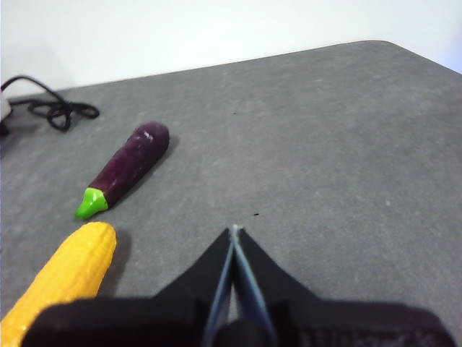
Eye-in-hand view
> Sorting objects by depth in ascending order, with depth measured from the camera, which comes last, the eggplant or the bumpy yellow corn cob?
The eggplant
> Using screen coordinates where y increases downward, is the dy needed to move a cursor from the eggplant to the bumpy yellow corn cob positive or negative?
Positive
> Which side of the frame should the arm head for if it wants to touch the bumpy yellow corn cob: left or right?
Left
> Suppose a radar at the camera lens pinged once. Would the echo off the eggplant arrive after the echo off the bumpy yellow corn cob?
Yes
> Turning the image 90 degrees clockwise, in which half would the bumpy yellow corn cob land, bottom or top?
Top
